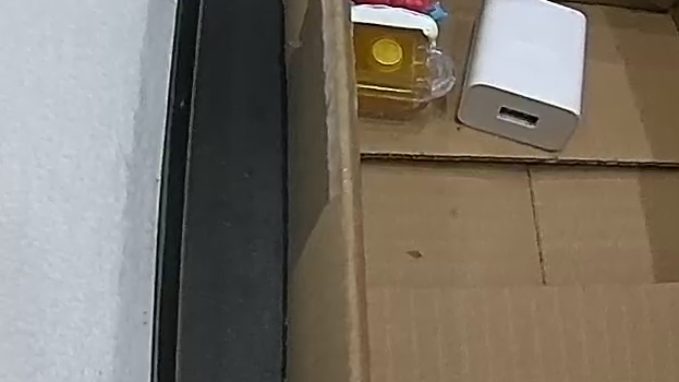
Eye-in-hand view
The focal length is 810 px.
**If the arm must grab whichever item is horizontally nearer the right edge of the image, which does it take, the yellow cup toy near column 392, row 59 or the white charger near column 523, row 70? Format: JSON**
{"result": "the white charger"}

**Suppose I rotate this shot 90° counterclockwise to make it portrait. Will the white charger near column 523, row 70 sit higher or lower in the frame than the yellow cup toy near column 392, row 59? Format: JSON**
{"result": "higher"}

